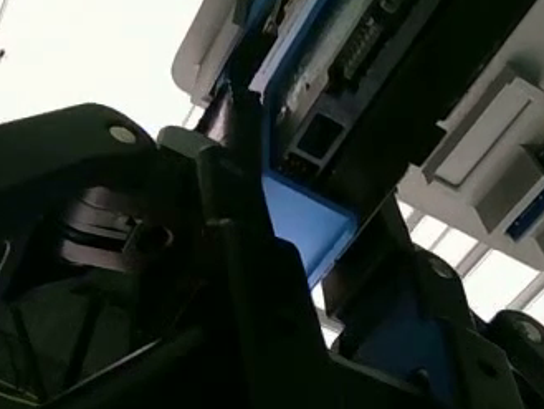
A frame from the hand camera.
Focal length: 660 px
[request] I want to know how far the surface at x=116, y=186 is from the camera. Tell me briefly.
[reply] 10 centimetres or so.
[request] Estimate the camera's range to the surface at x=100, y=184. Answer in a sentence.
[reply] I'd say 10 centimetres.
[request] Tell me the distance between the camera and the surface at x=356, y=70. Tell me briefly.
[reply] Maybe 11 centimetres.
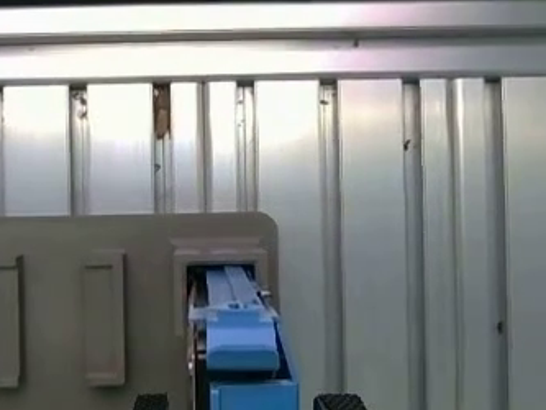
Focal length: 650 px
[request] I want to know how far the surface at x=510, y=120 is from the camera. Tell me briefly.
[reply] 32 centimetres or so.
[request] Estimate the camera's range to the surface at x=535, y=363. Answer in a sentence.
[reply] I'd say 33 centimetres.
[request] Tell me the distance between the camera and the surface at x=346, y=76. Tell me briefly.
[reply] Maybe 31 centimetres.
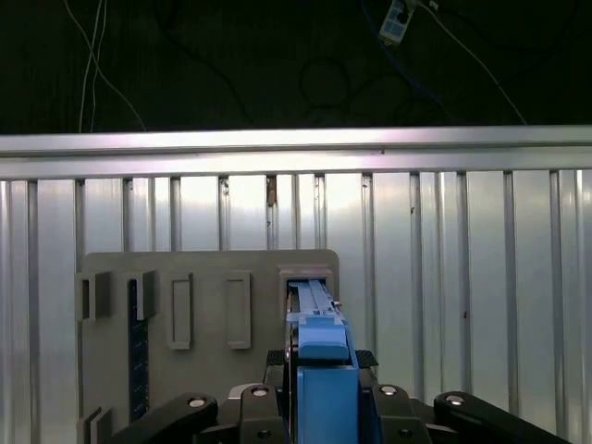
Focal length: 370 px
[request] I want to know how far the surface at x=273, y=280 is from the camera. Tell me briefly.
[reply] 29 centimetres or so.
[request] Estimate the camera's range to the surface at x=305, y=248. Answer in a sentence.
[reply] I'd say 30 centimetres.
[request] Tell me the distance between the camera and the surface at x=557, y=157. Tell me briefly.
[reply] Maybe 30 centimetres.
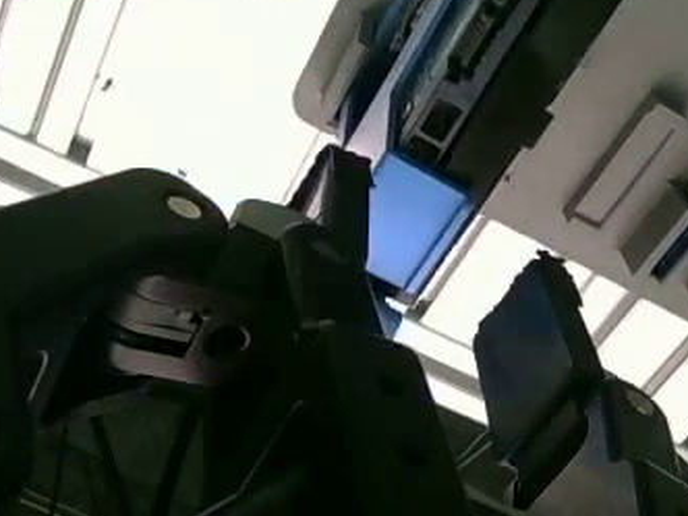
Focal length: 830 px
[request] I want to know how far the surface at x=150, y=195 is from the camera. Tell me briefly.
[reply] 11 centimetres or so.
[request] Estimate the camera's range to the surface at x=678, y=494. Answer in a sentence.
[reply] I'd say 9 centimetres.
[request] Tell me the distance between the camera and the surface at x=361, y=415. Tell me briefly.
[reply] Maybe 8 centimetres.
